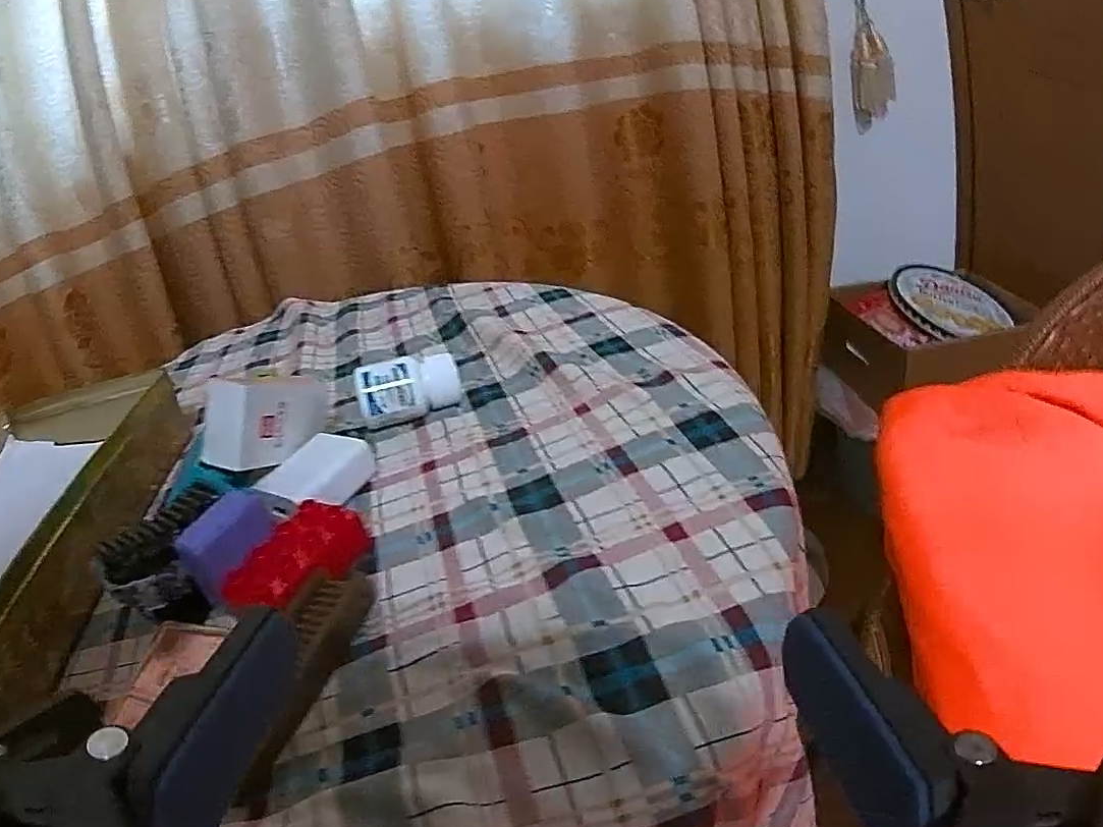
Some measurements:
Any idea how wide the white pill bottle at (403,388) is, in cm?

3.3 centimeters

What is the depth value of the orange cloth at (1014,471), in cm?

35.5 centimeters

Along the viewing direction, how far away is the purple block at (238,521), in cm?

23.4 centimeters

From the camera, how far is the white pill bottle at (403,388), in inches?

13.1 inches

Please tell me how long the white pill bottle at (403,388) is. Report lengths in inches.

2.2 inches

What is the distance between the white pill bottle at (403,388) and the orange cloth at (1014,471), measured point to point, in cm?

41.9 centimeters

